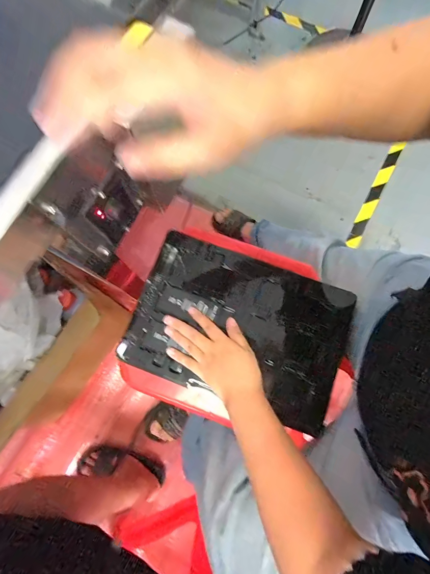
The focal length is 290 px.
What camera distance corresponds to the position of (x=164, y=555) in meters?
0.79

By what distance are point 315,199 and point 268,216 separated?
0.17m

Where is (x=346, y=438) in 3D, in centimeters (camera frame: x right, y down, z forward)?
(17.9, 20.5, 39.3)

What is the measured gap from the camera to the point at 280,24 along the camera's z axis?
1.25 m

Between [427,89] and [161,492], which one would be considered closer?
[427,89]

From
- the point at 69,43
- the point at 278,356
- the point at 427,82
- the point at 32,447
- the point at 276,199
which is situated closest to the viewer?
the point at 69,43

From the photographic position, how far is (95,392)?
0.92m

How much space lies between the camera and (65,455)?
2.874ft

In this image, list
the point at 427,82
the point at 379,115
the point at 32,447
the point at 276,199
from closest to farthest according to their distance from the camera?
the point at 427,82 → the point at 379,115 → the point at 32,447 → the point at 276,199

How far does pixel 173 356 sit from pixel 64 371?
51.8cm

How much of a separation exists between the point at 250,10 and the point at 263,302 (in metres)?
1.41

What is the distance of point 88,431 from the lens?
0.92 m

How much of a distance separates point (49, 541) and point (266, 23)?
1.76 metres

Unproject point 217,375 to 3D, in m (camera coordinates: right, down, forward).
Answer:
(0.003, 0.122, 0.399)

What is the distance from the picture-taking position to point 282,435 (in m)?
0.33

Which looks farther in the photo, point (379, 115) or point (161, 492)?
point (161, 492)

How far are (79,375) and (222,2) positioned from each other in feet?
5.18

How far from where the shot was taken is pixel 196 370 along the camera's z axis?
43.2cm

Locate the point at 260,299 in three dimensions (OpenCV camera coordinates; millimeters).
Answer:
(76, 21, 482)

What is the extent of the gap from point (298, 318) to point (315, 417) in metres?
0.15

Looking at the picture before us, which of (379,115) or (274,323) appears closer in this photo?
(379,115)

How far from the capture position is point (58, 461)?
2.845ft

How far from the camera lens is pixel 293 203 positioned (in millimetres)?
1070
